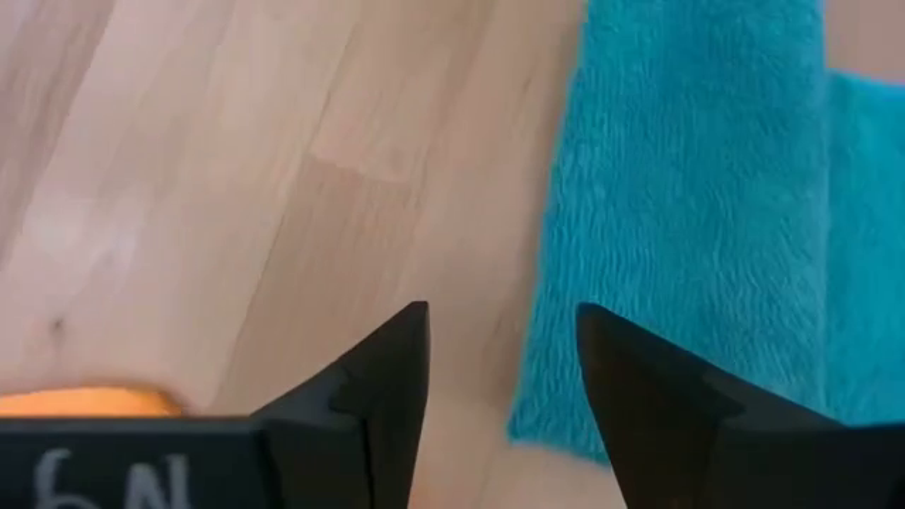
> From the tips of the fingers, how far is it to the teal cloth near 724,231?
About 8.9 cm.
